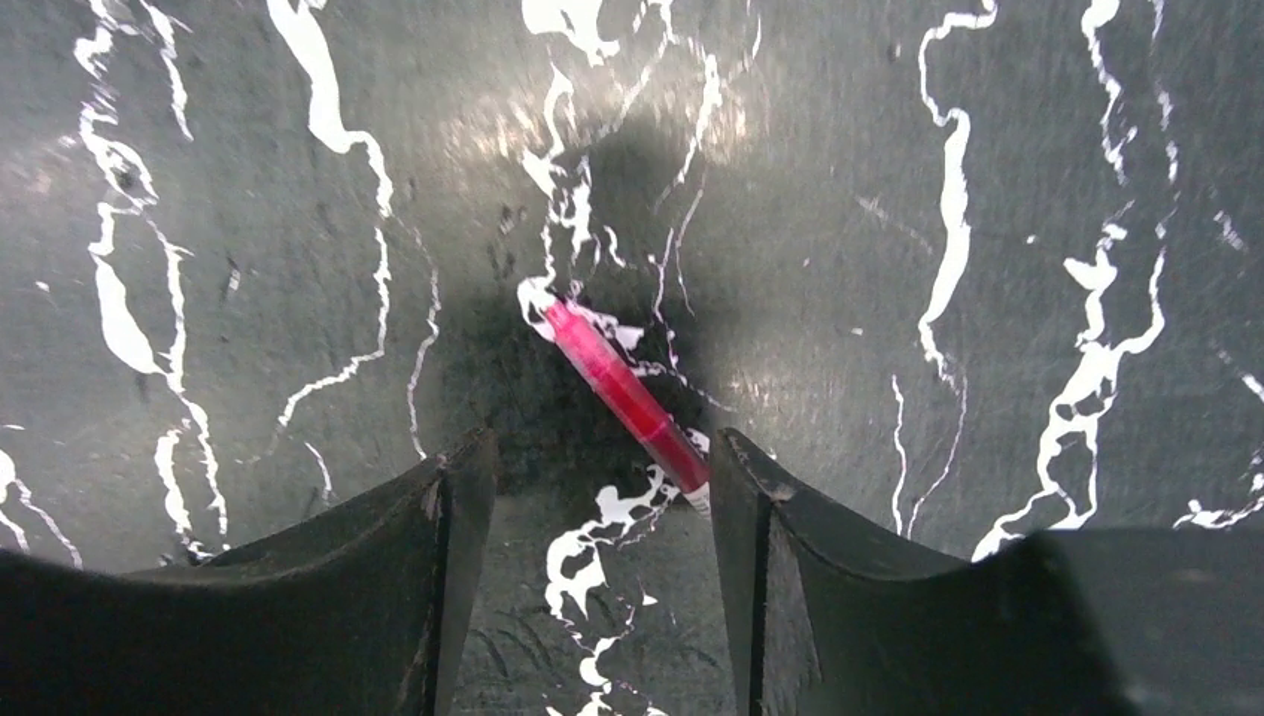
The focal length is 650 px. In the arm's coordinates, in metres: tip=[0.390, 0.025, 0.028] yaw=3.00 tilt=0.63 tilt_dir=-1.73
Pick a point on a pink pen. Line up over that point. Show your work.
Pink pen: at (593, 358)
Where the gripper would land: (600, 420)
Offset right in the picture: about -0.002 m
Offset up in the picture: about 0.018 m
Picture right, in the arm's axes = (cos(yaw), sin(yaw)) = (cos(3.00), sin(3.00)) = (-0.990, 0.141)
Picture up, in the arm's axes = (-sin(yaw), cos(yaw)) = (-0.141, -0.990)
Move = offset right * picture right + offset up * picture up = -0.002 * (-0.990, 0.141) + 0.018 * (-0.141, -0.990) = (-0.001, -0.018) m
New position = tip + move = (0.390, 0.025) + (-0.001, -0.018) = (0.389, 0.007) m
Distance to move = sqrt((-0.001)^2 + (-0.018)^2) = 0.018 m
Lined up before the move (within 0.02 m)? 0.018 < 0.02, so yes
